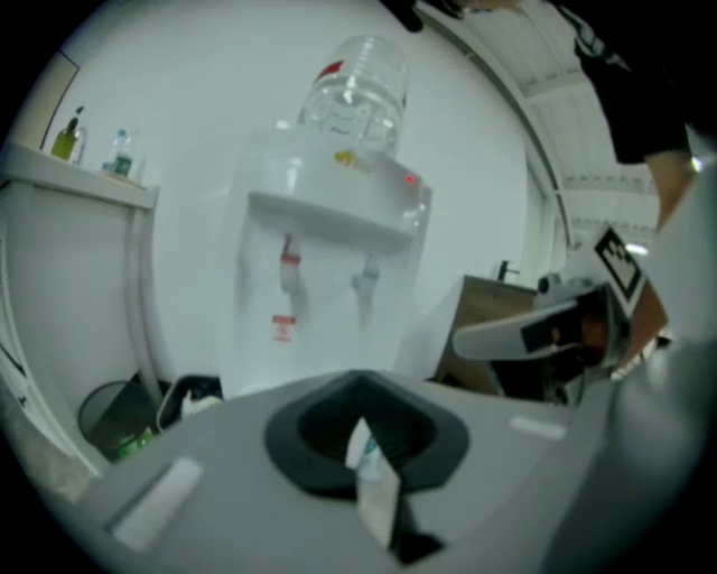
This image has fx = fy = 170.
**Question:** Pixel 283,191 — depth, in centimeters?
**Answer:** 18.0 centimeters

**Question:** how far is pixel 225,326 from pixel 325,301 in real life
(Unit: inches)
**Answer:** 5.9 inches

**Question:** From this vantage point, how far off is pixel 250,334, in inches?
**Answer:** 8.8 inches

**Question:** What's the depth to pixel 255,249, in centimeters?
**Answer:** 19.5 centimeters

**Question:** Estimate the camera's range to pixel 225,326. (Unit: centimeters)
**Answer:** 19.0 centimeters

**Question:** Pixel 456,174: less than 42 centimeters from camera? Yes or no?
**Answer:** no

